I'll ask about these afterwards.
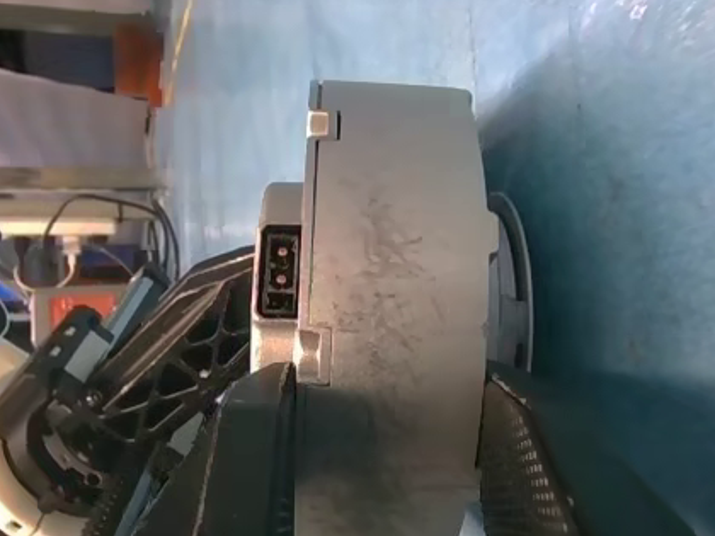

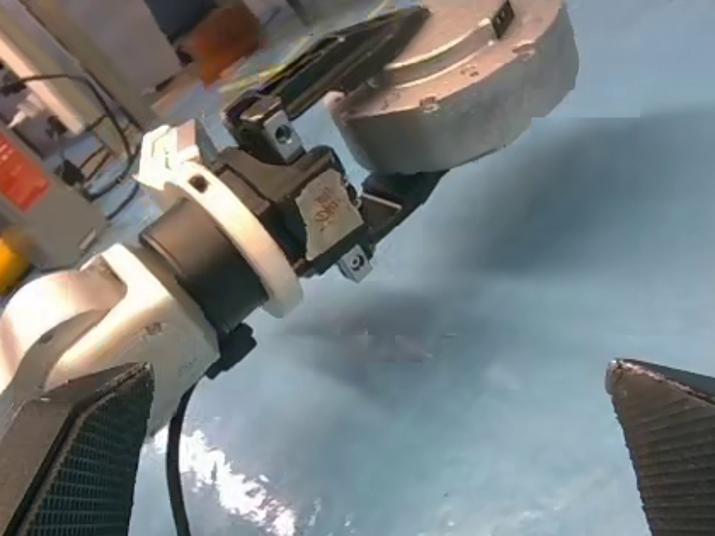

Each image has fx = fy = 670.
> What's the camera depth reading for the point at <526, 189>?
around 31.8 cm
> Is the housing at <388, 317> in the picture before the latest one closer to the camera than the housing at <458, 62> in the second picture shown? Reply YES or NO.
YES
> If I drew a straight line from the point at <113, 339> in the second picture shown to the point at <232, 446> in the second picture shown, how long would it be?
around 12.1 cm
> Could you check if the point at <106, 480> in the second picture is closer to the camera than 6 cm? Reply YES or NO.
NO
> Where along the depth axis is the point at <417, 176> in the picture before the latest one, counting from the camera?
around 10.0 cm
